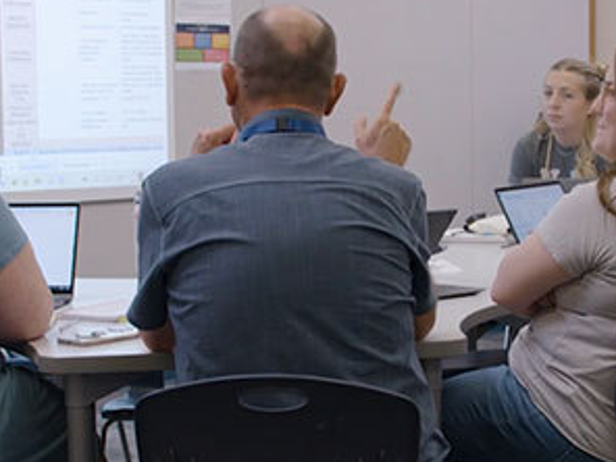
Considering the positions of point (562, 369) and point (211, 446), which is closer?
point (211, 446)

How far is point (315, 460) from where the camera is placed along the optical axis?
1.47 m

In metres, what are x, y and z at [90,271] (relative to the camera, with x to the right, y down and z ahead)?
(-0.86, 0.16, 4.71)

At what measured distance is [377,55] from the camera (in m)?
5.45

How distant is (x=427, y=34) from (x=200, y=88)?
1.24m

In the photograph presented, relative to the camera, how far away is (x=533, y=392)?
7.06 ft

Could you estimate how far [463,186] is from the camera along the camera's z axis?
19.1ft

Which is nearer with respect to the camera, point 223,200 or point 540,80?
point 223,200

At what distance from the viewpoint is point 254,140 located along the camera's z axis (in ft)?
5.65

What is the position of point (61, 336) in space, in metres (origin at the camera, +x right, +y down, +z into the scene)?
(-0.42, 0.18, 2.04)

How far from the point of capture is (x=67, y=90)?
4.60m

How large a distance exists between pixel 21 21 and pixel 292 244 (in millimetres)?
3153

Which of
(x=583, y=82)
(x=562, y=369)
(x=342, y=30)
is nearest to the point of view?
(x=562, y=369)

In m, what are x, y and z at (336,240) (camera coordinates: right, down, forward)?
(0.04, 0.01, 1.63)

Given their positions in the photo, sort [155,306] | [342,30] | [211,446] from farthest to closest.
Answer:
[342,30] → [155,306] → [211,446]

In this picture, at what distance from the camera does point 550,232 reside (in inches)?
81.6

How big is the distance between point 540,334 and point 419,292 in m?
0.47

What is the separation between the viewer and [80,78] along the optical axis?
463cm

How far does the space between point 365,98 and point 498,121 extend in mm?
833

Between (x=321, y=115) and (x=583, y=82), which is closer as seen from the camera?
(x=321, y=115)

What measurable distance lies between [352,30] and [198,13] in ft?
2.58

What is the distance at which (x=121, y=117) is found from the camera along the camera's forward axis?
15.6ft

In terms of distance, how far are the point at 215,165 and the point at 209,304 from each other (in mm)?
200
